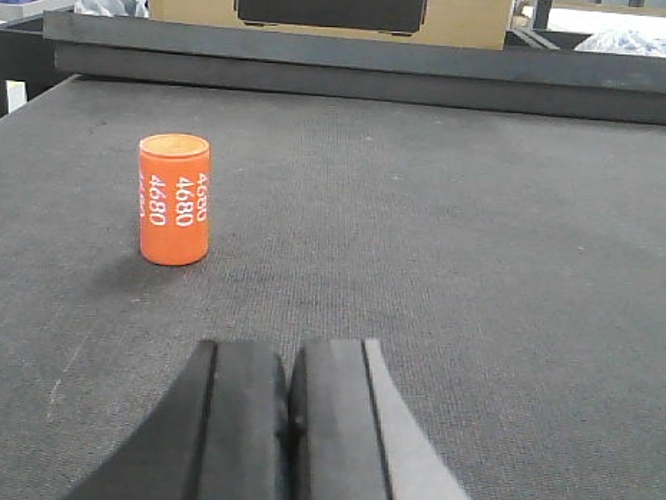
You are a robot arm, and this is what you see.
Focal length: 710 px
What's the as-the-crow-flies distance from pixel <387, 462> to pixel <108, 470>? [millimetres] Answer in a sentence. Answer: I get 32 millimetres.
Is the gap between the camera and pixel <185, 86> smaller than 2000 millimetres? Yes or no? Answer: yes
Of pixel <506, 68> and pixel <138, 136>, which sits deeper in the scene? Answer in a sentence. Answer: My answer is pixel <506, 68>.
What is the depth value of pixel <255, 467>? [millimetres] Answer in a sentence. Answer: The camera is 82 millimetres from pixel <255, 467>.
